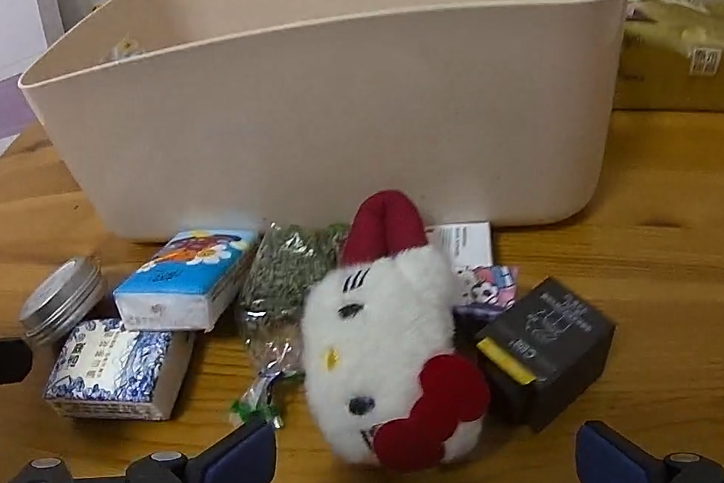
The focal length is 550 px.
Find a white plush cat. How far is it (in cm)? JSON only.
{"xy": [390, 350], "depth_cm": 16.2}
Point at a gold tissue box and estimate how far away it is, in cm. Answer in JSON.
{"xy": [697, 69], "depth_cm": 29.3}
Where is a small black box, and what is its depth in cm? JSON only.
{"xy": [546, 347], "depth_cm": 18.0}
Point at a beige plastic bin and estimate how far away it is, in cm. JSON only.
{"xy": [327, 99], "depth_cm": 19.2}
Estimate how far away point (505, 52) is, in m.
0.177
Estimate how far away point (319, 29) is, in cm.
16.8
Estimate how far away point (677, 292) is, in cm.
22.8
